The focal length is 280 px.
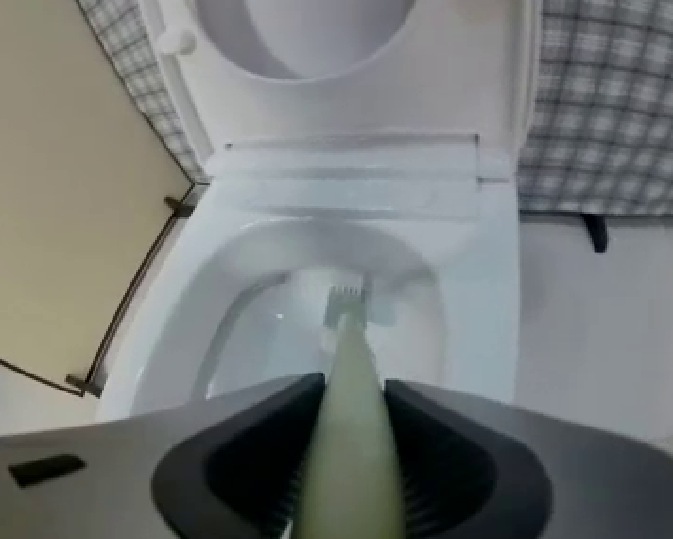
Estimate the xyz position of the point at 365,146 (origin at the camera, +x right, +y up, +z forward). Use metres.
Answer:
(0.029, 0.124, 0.270)

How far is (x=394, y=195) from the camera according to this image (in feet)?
0.858

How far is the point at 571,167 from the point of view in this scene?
49.4 centimetres

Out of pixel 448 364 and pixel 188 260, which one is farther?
pixel 188 260

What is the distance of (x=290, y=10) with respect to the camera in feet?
0.710

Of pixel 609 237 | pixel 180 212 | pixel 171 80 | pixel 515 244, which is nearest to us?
pixel 515 244

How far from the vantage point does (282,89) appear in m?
0.245

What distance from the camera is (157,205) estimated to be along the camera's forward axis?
3.159 ft

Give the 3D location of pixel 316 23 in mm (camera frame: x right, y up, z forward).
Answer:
(-22, 239, 219)

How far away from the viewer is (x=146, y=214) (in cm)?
92.4

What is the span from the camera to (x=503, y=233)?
0.226 meters

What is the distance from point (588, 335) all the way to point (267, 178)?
70.4 centimetres

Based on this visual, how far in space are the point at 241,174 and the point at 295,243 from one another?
11.0cm

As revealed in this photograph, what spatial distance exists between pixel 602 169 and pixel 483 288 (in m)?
0.593

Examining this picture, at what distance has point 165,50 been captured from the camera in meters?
0.226

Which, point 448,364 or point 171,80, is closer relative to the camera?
point 448,364

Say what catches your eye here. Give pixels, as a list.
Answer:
- bristles [346, 305]

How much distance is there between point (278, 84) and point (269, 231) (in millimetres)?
158
